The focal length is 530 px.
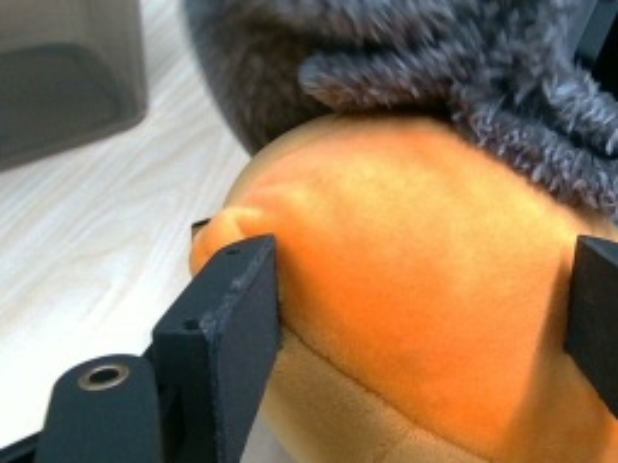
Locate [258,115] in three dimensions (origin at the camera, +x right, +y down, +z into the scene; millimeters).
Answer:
(-13, -31, 142)

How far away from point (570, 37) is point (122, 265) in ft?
0.662

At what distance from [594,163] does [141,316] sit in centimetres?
18.1

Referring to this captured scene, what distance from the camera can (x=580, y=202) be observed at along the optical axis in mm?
115

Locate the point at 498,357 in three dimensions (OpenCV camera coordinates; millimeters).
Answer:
(35, 24, 94)

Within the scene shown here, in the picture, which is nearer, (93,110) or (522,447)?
(522,447)

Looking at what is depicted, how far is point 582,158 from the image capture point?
4.42 inches

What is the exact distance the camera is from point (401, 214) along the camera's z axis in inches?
4.42

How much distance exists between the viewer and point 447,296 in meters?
0.109

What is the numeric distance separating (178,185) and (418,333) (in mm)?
200

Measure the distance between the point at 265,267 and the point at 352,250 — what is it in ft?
0.053

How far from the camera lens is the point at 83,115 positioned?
0.295 meters

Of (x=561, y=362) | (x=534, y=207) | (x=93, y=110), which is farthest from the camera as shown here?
(x=93, y=110)

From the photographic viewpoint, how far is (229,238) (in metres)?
0.098

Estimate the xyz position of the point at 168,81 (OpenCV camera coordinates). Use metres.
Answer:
(-0.090, -0.098, 0.355)

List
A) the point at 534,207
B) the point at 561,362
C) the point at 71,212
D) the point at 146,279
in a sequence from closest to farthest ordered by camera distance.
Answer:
the point at 561,362, the point at 534,207, the point at 146,279, the point at 71,212

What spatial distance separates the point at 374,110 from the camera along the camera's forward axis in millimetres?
123

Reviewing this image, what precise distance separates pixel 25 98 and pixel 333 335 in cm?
23.8

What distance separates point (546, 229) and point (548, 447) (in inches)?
1.66

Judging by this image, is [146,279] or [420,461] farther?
[146,279]

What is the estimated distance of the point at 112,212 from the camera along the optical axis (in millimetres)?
268

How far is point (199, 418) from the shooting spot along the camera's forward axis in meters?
0.070

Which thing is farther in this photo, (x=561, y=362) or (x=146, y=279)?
(x=146, y=279)
